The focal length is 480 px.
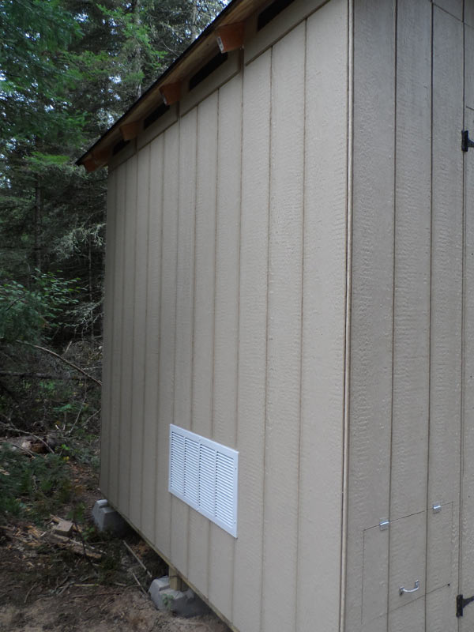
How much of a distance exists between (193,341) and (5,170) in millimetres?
6275

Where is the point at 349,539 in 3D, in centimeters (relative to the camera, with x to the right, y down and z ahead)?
(43, 85, 181)

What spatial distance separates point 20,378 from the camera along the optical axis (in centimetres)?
656

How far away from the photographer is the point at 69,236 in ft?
28.9

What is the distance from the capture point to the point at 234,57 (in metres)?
2.64

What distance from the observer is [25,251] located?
8875 mm

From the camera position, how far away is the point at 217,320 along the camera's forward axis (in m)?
2.68

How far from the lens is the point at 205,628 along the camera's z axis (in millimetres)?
2869

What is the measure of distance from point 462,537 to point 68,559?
2.92m

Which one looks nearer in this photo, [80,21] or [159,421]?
[159,421]

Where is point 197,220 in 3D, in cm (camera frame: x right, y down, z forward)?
(-25, -59, 294)

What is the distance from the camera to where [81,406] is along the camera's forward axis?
695cm

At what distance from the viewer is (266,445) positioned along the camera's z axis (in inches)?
88.5

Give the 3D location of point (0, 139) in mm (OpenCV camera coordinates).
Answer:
(-2332, -1740, 4703)

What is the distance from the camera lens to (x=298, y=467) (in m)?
2.05

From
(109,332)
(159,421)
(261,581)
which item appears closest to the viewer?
(261,581)

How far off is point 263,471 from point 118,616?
5.48 feet

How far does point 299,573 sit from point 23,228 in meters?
9.31

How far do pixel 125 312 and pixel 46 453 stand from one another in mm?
2894

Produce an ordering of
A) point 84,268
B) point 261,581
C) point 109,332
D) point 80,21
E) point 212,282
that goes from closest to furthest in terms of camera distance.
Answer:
1. point 261,581
2. point 212,282
3. point 109,332
4. point 80,21
5. point 84,268

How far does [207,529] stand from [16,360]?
13.2 feet

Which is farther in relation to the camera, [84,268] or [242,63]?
[84,268]

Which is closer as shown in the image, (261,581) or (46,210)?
(261,581)
